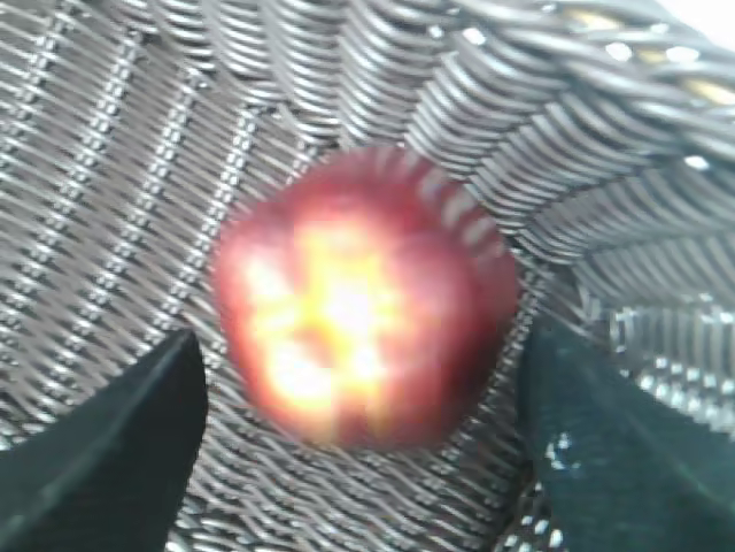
**I'd like the distance from the camera to the basket @ (126, 171). Report lengths in m. Digits only.**
0.188

**I'd like the distance from the camera to pixel (320, 491). Report lengths in m. Digits only.**
0.196

**I'd like the distance from the camera to pixel (40, 150). Report lengths in m. Digits only.**
0.188

**I'd like the distance from the camera to pixel (198, 304). Report lengths in m. Digits only.**
0.191

